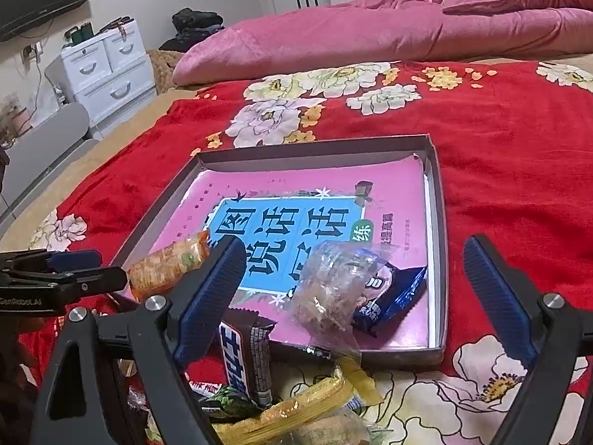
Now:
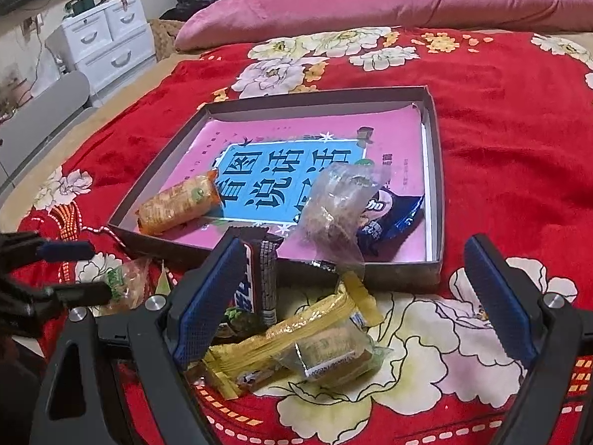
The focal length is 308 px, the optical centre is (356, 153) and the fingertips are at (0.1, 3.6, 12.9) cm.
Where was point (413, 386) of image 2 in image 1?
out of view
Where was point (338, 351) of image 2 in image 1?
[333, 442]
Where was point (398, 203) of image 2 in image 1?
[399, 278]
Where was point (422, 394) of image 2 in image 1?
out of view
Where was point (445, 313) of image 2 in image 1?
[447, 396]
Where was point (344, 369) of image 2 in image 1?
out of view
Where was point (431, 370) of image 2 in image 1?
out of view
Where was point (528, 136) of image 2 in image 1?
[540, 187]
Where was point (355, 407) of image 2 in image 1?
out of view
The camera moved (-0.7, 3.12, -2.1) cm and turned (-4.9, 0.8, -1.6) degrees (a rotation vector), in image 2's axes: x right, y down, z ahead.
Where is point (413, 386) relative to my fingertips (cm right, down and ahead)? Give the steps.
In image 1: out of view, so can't triangulate
Depth by eye ≈ 13.0 cm
Right of the camera ≈ 3.1 cm
Down from the camera ≈ 12.7 cm
Offset = (right, down, depth) − fingertips = (3.1, 12.7, 13.0) − (0.1, 3.6, 12.9) = (3.0, 9.1, 0.1) cm
Between the fingers? no
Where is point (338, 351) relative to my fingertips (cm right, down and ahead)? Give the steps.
In image 1: (333, 442)
Lens distortion: too large to triangulate
Depth by eye ≈ 12.9 cm
Right of the camera ≈ -0.9 cm
Down from the camera ≈ 9.7 cm
Offset = (right, down, depth) − fingertips = (-0.9, 9.7, 12.9) − (0.1, 3.6, 12.9) = (-1.0, 6.1, 0.0) cm
Between the fingers? no
